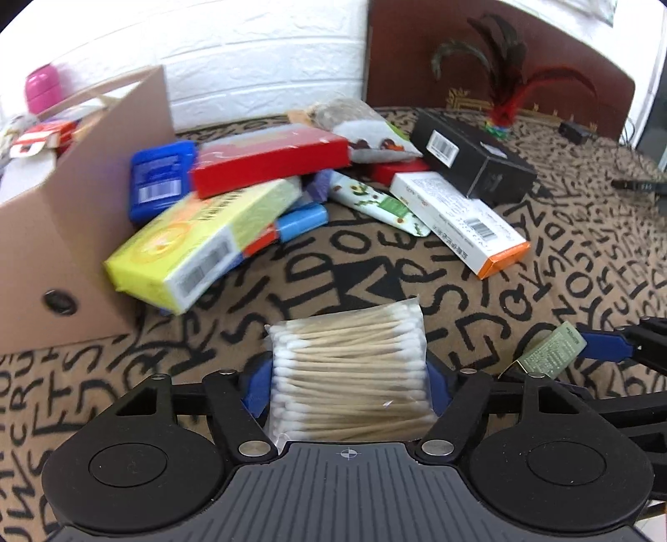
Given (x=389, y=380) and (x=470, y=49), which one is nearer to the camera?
(x=389, y=380)

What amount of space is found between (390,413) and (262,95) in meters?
0.473

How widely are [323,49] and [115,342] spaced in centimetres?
46.6

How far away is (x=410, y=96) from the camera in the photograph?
45.6 centimetres

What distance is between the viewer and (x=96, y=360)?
15.0cm

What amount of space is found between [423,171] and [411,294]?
141 mm

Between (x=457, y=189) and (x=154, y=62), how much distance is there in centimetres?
45.0

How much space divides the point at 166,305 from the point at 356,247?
14.0 centimetres

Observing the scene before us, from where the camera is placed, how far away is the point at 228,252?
150 mm

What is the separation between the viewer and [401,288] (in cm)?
20.6

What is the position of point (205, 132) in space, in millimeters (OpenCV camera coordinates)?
(-197, -210, 367)

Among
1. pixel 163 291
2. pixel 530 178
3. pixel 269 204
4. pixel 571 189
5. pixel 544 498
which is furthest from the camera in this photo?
pixel 571 189

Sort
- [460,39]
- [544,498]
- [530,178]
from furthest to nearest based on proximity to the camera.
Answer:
1. [460,39]
2. [530,178]
3. [544,498]

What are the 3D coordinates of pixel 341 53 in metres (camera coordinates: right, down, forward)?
(-0.008, -0.357, 0.390)

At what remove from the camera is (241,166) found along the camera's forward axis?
6.61 inches

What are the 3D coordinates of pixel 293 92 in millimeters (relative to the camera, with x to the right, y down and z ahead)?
(-83, -301, 420)

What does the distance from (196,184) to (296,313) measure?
9.9 centimetres

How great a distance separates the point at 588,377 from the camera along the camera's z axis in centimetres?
16.3

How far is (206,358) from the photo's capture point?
16.1cm

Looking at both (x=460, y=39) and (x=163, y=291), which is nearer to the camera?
(x=163, y=291)

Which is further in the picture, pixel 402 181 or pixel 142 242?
pixel 402 181

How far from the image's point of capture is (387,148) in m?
0.255

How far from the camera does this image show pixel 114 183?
6.15 inches
